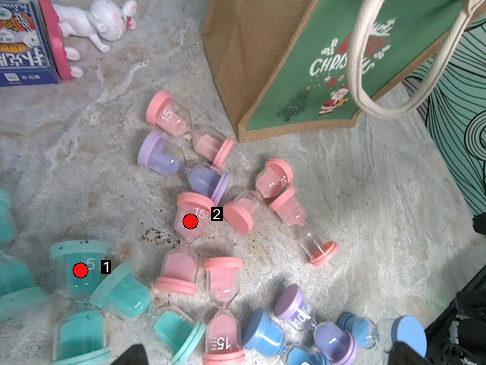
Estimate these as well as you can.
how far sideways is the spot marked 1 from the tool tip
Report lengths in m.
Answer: left: 0.162 metres
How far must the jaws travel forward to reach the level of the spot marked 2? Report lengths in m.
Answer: 0.167 metres
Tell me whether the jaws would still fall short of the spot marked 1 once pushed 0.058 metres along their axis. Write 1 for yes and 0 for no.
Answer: 1
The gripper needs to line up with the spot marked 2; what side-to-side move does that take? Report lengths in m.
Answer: left: 0.083 metres
